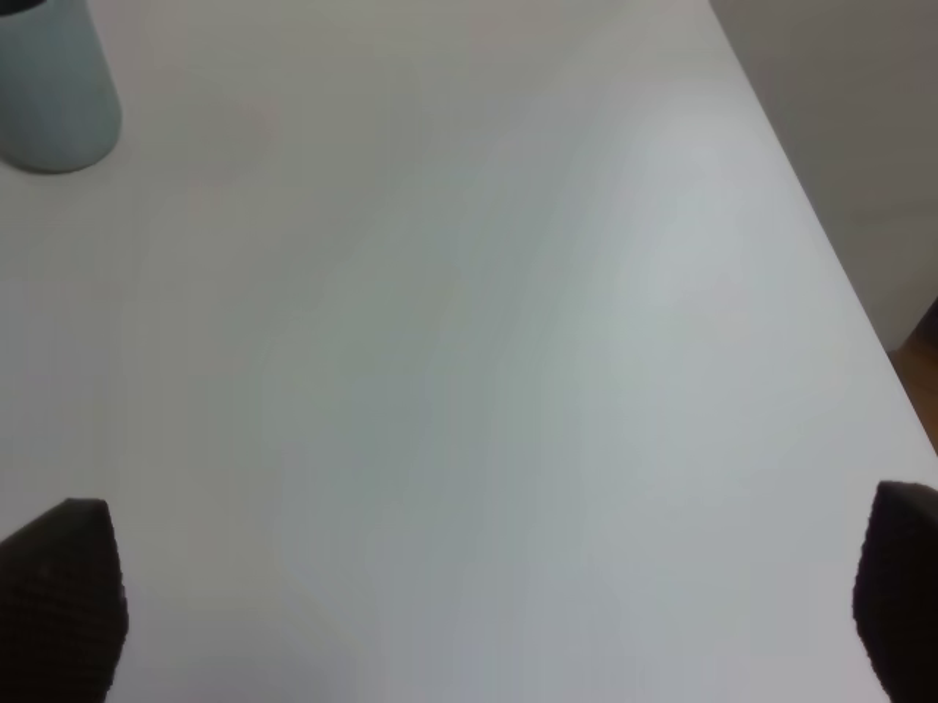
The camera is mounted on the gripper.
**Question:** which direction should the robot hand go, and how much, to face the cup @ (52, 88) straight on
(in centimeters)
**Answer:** 18.6 centimeters to the left; 3.3 centimeters up

